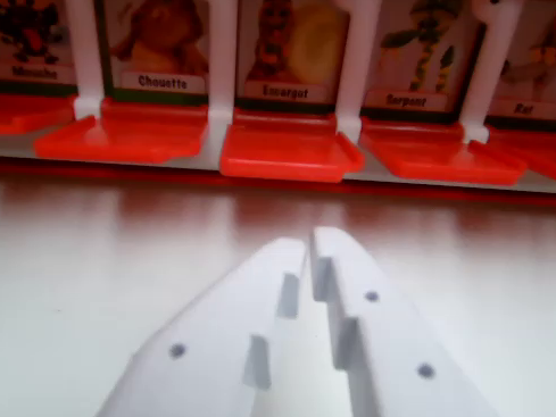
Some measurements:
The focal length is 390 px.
- Give the pixel coordinates of the card labelled Escargot.
= (291, 47)
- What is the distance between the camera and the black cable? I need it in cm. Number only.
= Can't see any black cable
- Estimate how far point (306, 72) lies from the orange tray seen at (282, 152) in the physical scene. I need it in cm. Number only.
= 3.2
- What depth would a depth sensor at the camera report for the pale table seen at (24, 315)? I need it in cm. Number only.
= 9.9
